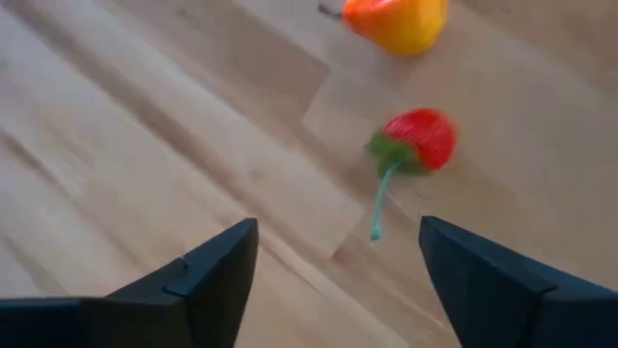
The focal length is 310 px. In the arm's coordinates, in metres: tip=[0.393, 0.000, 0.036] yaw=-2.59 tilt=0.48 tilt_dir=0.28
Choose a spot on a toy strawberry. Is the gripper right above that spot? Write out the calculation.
Toy strawberry: at (410, 146)
Going straight down, the gripper lands at: (375, 197)
Error right in the picture ≈ 0.015 m
Error up in the picture ≈ 0.027 m
Picture right, in the arm's axes = (cos(yaw), sin(yaw)) = (cos(-2.59), sin(-2.59)) = (-0.852, -0.524)
Picture up, in the arm's axes = (-sin(yaw), cos(yaw)) = (0.524, -0.852)
Move = error right × picture right + error up × picture up = 0.015 × (-0.852, -0.524) + 0.027 × (0.524, -0.852) = (0.001, -0.031) m
Target = tip + move = (0.393, 0.000) + (0.001, -0.031) = (0.394, -0.031) m
Distance to move = √(0.001² + (-0.031)²) = 0.031 m
Lined up (within 0.02 m)? 0.031 ≥ 0.02, so no
